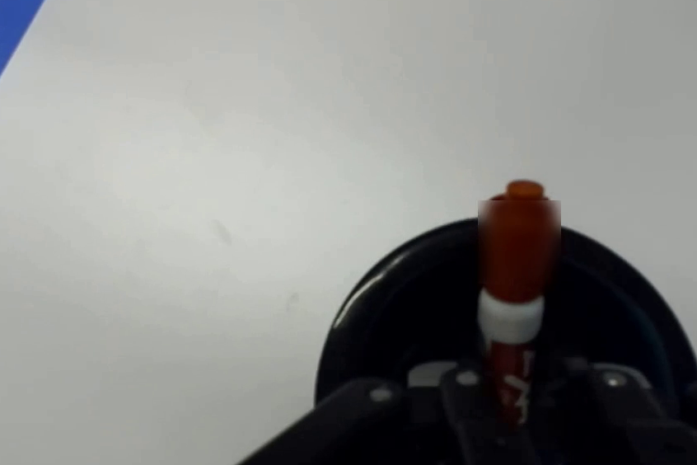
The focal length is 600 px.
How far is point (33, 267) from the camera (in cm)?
26.0
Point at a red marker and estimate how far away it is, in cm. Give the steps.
Pixel: (520, 279)
Edge pixels: (478, 301), (544, 301)
Span in the image = 544 − 478 = 66 px
Actual span ≈ 1.7 cm
Distance from the camera = focal length × actual span ÷ span in the image = 600 × 1.7 ÷ 66 = 15.5 cm
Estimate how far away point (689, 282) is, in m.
0.268
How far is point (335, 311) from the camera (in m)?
0.259
